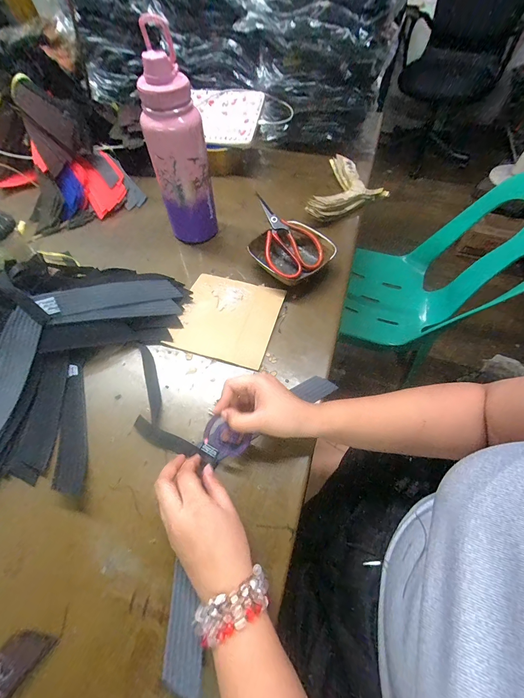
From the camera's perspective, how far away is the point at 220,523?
274 mm

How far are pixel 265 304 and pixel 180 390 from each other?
0.19 metres

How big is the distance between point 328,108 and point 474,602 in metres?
0.89

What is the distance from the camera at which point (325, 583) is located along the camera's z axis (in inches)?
14.08

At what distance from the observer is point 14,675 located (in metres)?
0.26

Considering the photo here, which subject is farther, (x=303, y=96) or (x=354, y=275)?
(x=354, y=275)

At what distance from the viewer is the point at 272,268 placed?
0.50 m

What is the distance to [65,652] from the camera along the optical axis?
0.866 ft

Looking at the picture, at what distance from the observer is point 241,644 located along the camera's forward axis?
0.742ft

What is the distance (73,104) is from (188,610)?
3.036 ft

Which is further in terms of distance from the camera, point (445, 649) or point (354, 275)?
point (354, 275)

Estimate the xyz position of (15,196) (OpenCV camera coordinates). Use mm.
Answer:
(-601, -372, 700)

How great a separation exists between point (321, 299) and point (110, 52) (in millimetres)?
974

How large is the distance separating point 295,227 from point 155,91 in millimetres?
280

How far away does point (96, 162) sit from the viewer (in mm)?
618

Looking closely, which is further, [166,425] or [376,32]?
[376,32]

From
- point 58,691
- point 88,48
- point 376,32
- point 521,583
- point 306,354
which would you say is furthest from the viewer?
point 88,48

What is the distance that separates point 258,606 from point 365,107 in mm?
945

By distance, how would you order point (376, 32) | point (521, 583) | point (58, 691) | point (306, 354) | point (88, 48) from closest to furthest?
point (521, 583), point (58, 691), point (306, 354), point (376, 32), point (88, 48)

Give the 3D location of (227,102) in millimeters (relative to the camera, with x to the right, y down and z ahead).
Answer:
(-82, -583, 679)

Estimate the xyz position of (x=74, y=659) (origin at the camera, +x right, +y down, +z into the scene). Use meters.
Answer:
(-0.171, 0.284, 0.262)

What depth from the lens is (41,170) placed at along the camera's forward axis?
57.7 cm

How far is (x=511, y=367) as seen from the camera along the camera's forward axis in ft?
4.03
